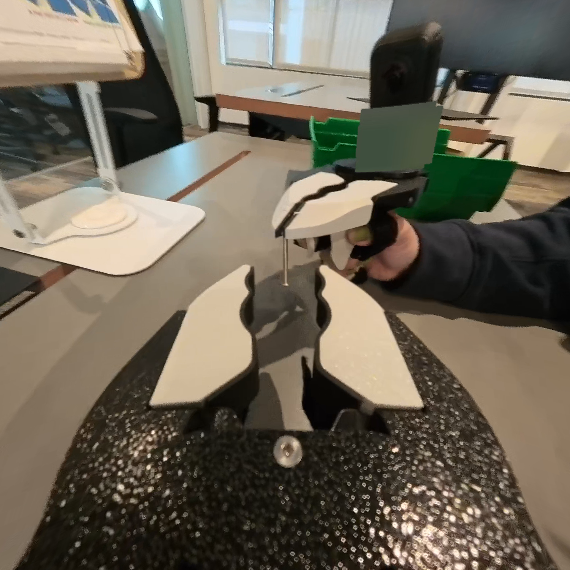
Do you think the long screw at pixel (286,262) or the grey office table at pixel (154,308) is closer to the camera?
the long screw

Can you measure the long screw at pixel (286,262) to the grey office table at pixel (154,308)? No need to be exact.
0.14 m

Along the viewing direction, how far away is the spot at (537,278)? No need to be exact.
0.23 m

